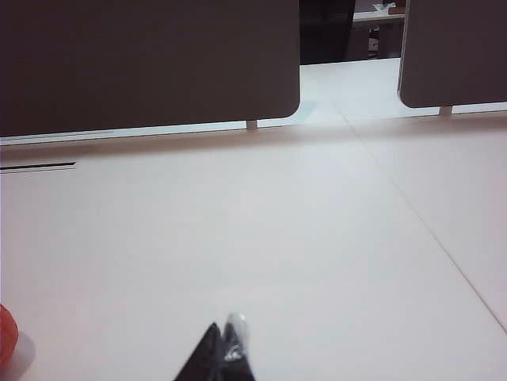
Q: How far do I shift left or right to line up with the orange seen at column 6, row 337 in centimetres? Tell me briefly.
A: About 17.7 cm to the left, I think.
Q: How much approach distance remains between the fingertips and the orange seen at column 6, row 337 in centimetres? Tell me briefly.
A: I'd say 10.1 cm.
